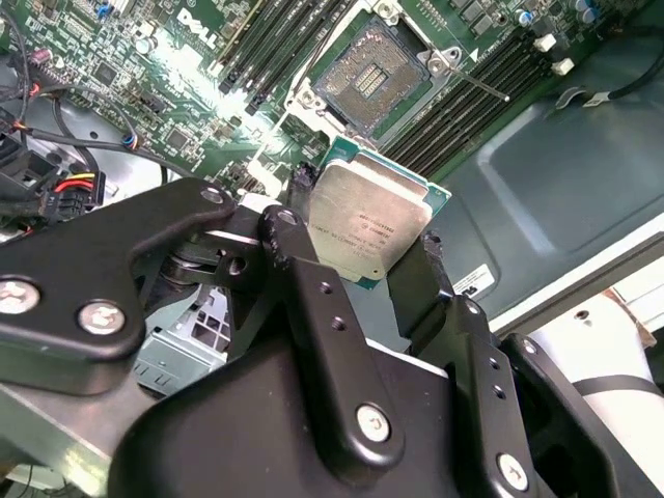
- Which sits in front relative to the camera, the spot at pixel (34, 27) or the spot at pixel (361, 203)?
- The spot at pixel (361, 203).
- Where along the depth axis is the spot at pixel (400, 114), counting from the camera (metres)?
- 0.279 m.
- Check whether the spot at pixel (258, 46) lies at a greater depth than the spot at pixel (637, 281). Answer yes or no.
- No.
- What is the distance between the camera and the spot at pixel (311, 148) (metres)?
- 0.295 m.
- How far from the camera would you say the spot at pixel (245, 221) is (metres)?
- 0.114 m.
